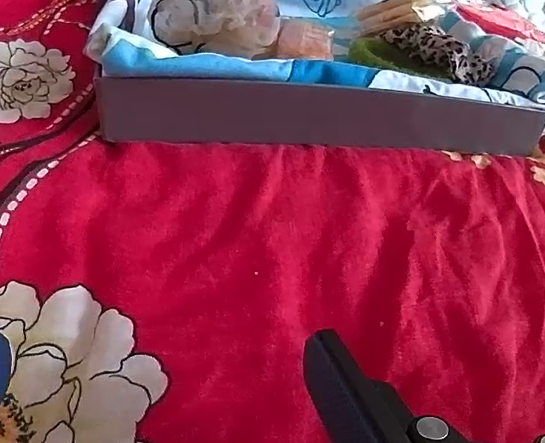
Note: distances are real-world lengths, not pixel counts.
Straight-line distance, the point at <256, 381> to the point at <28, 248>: 10.8 cm.
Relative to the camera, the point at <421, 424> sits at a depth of 8.0 cm.
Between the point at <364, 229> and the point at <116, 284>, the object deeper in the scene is the point at <364, 229>.
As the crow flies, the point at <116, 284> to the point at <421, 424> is 13.1 cm.
